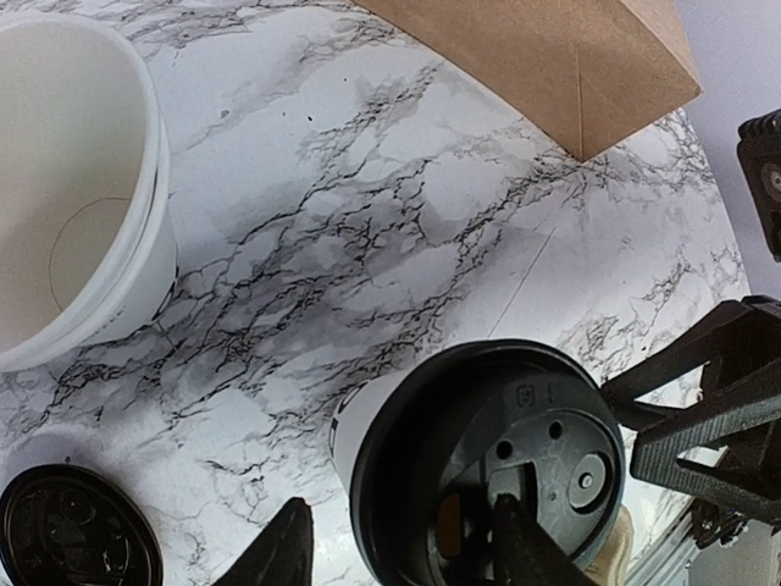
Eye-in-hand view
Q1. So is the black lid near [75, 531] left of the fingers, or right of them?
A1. Left!

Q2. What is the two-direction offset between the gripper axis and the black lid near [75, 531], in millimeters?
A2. It's 160 mm left and 74 mm down in the gripper's frame.

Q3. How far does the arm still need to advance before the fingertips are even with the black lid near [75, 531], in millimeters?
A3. It's 15 mm.

